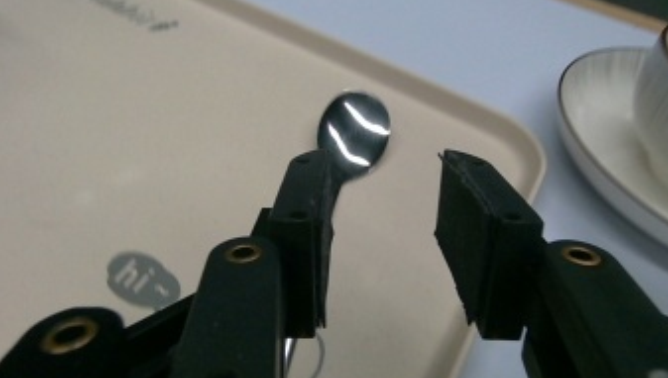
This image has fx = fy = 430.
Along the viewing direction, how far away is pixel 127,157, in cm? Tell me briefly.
The distance between the lens and pixel 127,157 is 22.4 centimetres.
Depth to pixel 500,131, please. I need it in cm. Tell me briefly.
Relative to the camera, pixel 500,131 sits at a depth of 26.3 centimetres.
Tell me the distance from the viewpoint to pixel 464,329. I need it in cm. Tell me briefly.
The camera is separated from pixel 464,329 by 18.1 centimetres.
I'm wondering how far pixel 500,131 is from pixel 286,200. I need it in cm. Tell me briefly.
Pixel 286,200 and pixel 500,131 are 21.6 centimetres apart.
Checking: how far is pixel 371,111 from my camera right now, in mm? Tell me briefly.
From the viewpoint of this photo, pixel 371,111 is 243 millimetres away.
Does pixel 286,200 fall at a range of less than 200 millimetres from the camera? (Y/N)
Y
